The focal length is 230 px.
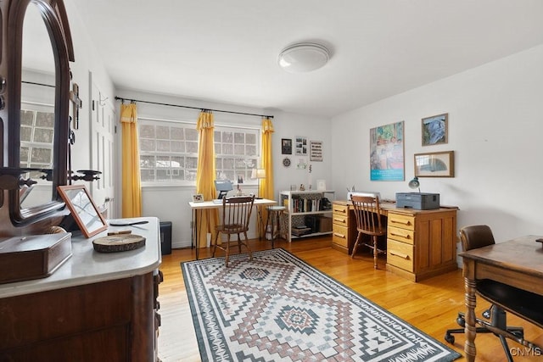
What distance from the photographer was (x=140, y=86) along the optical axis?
127 inches

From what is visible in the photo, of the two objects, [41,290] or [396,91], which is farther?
[396,91]

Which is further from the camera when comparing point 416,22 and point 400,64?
point 400,64

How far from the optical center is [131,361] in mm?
696

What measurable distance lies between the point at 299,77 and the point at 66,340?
9.89ft

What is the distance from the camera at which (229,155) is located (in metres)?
4.05

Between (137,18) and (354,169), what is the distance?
3.74 metres

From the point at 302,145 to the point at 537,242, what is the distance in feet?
11.4

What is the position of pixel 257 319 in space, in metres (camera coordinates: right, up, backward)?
(-0.11, -1.07, -1.81)

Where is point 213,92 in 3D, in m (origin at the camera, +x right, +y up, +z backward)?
(-0.85, 1.29, -3.44)

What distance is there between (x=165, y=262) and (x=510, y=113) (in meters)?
4.28

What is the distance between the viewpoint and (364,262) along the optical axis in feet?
10.0

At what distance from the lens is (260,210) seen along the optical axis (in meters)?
4.11

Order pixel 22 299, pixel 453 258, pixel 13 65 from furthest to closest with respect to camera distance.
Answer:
pixel 453 258 → pixel 13 65 → pixel 22 299

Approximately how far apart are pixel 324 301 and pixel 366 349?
60cm

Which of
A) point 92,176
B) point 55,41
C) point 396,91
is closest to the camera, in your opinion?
point 55,41

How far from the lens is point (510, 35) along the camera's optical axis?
6.81ft

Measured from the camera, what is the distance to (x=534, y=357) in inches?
56.5

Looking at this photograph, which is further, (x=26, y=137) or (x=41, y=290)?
(x=26, y=137)

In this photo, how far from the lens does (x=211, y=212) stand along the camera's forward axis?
3732 millimetres

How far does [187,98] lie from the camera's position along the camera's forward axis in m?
3.69

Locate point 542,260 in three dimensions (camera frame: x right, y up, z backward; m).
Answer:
(1.37, -0.40, -1.19)

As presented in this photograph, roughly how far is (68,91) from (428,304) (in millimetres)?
3012
